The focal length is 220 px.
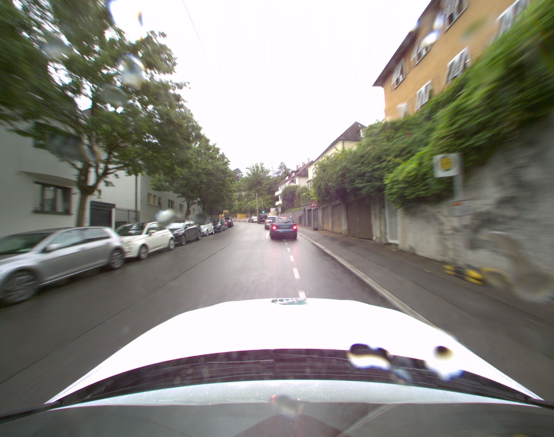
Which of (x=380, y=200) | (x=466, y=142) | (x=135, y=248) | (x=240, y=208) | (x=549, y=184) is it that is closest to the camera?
(x=549, y=184)

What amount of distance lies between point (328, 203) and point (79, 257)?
15180 mm

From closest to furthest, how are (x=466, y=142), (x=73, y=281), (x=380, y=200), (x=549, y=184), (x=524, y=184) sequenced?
(x=549, y=184), (x=524, y=184), (x=466, y=142), (x=73, y=281), (x=380, y=200)

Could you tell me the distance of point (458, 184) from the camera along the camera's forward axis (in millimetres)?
4939

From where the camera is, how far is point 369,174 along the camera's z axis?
8.55 m

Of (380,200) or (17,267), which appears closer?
(17,267)

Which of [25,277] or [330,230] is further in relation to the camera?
[330,230]

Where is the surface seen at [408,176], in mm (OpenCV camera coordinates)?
(3878, -1216, 6296)

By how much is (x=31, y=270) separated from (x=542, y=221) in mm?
9738

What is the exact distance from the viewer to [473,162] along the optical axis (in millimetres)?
4537

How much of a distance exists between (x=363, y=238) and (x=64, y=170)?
15.8 meters

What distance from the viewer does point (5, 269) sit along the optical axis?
14.8 ft

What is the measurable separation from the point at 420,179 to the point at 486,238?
217 centimetres

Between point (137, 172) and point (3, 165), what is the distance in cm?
501

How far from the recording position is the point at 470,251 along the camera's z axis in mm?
4781

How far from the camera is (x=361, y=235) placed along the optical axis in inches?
453

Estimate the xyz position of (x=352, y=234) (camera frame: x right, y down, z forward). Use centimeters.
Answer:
(450, 95, 1295)

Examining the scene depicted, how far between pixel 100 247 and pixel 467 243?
381 inches

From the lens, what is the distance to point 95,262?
6520 mm

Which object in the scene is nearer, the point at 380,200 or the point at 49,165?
the point at 380,200

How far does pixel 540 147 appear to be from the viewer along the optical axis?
3363mm

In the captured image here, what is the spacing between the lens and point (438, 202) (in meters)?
5.68

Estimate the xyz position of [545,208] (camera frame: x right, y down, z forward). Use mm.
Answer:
(4291, -162, 3338)
